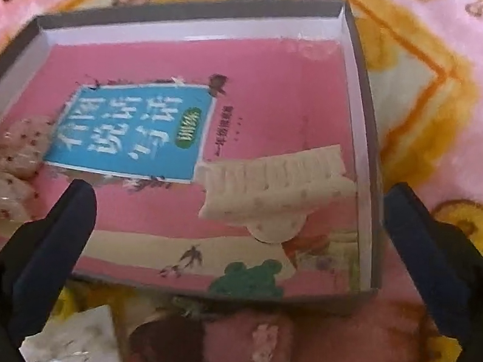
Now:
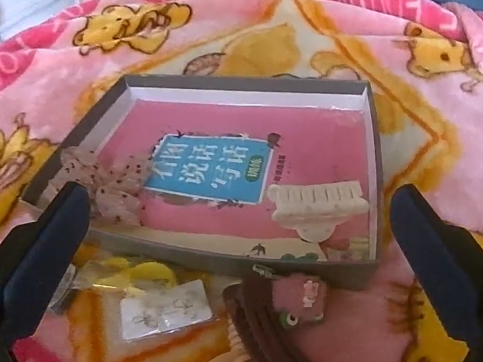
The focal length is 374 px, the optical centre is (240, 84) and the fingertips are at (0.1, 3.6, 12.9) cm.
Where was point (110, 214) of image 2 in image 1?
out of view
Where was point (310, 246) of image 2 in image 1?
[269, 250]
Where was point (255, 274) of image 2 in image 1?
[178, 311]
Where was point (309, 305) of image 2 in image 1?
out of view
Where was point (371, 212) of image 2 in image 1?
[361, 193]
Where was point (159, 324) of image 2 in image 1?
out of view
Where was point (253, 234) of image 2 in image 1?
[184, 232]
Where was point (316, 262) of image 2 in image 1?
[276, 282]
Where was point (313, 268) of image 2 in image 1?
[269, 302]
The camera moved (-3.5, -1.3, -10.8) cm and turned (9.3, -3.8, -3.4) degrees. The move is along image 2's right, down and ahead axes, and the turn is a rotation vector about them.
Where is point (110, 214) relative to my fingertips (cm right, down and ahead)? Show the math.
Same point in image 1: out of view, so can't triangulate
Estimated depth ≈ 28.6 cm
Right of the camera ≈ -10.9 cm
Down from the camera ≈ 10.8 cm
Offset = (right, down, depth) - fingertips = (-10.9, 10.8, 28.6) - (0.1, 3.6, 12.9) = (-11.0, 7.2, 15.7) cm
Is that point where the fingertips would close? no
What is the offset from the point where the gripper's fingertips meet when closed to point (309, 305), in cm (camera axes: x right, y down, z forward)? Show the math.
Same point in image 1: out of view, so can't triangulate
Estimated depth ≈ 20.4 cm
Right of the camera ≈ 4.4 cm
Down from the camera ≈ 14.0 cm
Offset = (right, down, depth) - fingertips = (4.4, 14.0, 20.4) - (0.1, 3.6, 12.9) = (4.3, 10.4, 7.5) cm
Is that point where the fingertips would close? no
